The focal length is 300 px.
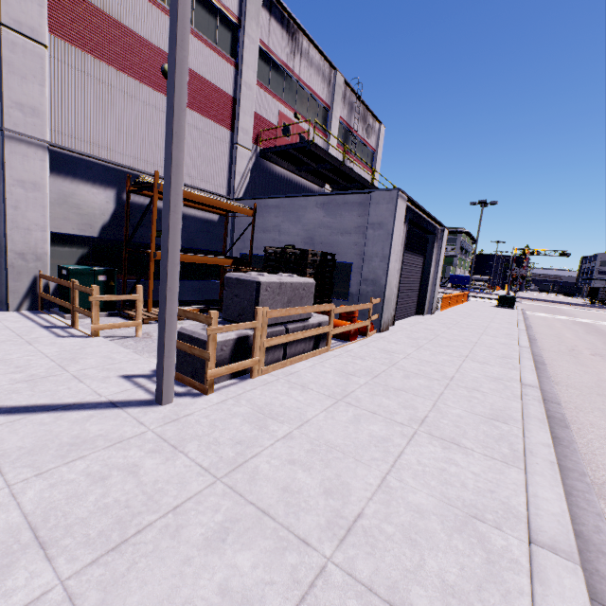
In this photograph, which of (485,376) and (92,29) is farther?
(92,29)

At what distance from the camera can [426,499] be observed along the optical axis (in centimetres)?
297

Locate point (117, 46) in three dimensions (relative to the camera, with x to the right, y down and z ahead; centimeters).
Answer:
(-609, -843, 997)

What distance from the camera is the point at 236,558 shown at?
2.20 m

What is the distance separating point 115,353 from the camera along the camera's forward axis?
241 inches

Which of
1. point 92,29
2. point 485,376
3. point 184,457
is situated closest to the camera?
point 184,457

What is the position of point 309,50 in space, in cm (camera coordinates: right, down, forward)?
(36, -1468, 1762)

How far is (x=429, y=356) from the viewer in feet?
27.1

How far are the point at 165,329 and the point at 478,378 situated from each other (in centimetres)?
656

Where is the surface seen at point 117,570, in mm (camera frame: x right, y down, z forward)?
(-1247, 1802, 2041)

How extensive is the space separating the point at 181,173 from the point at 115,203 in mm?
8527

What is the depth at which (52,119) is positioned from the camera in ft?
29.3

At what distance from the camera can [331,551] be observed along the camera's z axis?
233cm

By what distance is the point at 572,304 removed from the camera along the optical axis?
4581cm

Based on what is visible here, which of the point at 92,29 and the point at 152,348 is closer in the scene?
the point at 152,348

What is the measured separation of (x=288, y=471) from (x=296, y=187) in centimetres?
1780

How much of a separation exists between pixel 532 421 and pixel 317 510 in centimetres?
413

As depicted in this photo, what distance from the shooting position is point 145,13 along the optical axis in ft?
34.4

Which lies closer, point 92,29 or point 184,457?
point 184,457

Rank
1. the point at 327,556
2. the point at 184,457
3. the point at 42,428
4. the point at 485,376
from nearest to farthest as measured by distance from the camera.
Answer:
1. the point at 327,556
2. the point at 184,457
3. the point at 42,428
4. the point at 485,376

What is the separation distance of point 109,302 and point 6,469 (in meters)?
7.96

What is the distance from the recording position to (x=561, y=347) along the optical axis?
1266 centimetres

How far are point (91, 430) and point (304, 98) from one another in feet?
66.3
